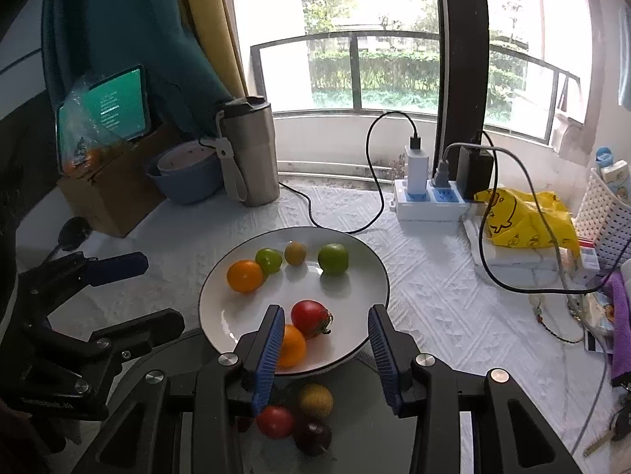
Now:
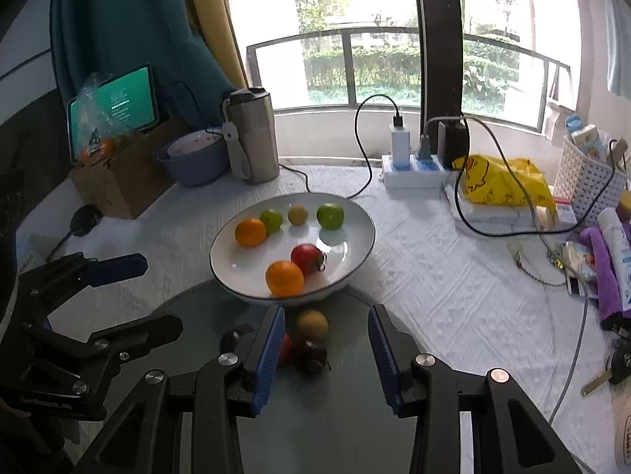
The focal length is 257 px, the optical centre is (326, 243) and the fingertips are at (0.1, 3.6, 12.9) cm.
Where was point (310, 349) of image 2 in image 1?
[313, 433]
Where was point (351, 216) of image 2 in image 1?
[359, 261]
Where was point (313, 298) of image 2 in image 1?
[317, 373]
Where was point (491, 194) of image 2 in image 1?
[516, 237]
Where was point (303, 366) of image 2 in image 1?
[305, 448]
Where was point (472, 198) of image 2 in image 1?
[496, 241]
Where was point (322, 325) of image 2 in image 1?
[327, 405]
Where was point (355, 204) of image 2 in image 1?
[364, 245]
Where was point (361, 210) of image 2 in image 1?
[371, 253]
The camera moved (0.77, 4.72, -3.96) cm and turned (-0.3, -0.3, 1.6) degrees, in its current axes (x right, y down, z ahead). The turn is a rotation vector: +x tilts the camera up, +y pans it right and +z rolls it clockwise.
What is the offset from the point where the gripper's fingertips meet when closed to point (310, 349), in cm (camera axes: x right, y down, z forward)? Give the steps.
Match in image 1: (313, 433)
Lens distortion: too large to triangulate
Depth by eye ≈ 17.4 cm
Right of the camera ≈ -1.1 cm
Down from the camera ≈ 7.7 cm
From the fingertips = (right, down, depth) - fingertips = (-1.1, 7.7, 17.4) - (0.1, 3.6, 12.9) = (-1.2, 4.1, 4.5) cm
Would the fingertips close on that exact spot? no
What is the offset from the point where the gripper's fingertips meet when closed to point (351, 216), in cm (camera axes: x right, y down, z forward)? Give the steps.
Match in image 1: (359, 261)
Lens distortion: small
Without the rotation = (359, 261) rotated by (0.3, 0.3, -1.6) degrees = (361, 259)
Disparity in y = 259 - 216 = 43 px
Pixels from centre = 259 - 243 = 16 px
Depth = (focal length * move down - pixels from centre * move ahead) / disparity = (257 * 4.72 - 16 * (-3.96)) / 43 = (1213.04 - (-63.36)) / 43 = 1276.4 / 43 = 29.7 cm
Right of the camera = (x - centre x) * depth / focal length = (351 - 326) * 29.7 / 257 = 2.9 cm
Down from the camera = (y - centre y) * depth / focal length = (216 - 243) * 29.7 / 257 = -3.1 cm
From the fingertips = (right, down, depth) - fingertips = (2.9, -3.1, 29.7) - (0.1, 3.6, 12.9) = (2.8, -6.7, 16.8) cm
Would the fingertips close on that exact spot? no
